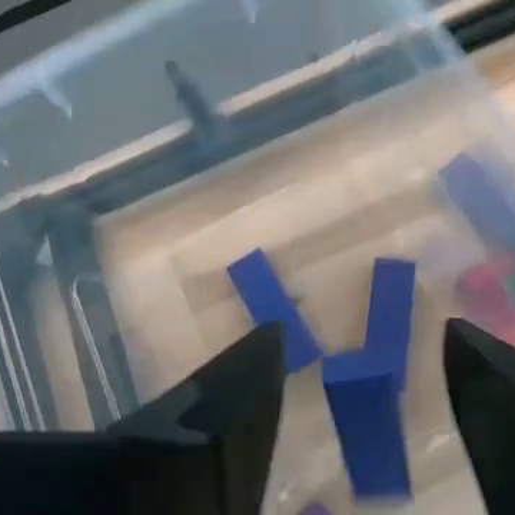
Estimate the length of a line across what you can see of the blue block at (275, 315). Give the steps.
True size ≈ 8.0 cm
Edges: (241, 257), (305, 366)
Size in the image = √((305 − 241)² + (366 − 257)²) = 126 px
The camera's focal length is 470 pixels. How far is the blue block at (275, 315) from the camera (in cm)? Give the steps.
Distance from the camera = focal length × true size ÷ size in the image = 470 × 8.0 ÷ 126 = 29.8 cm
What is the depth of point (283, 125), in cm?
32.3
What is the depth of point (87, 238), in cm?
32.1
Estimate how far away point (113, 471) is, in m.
0.035
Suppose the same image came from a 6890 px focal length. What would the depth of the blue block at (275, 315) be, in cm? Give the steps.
Distance from the camera = focal length × true size ÷ size in the image = 6890 × 8.0 ÷ 126 = 437.5 cm
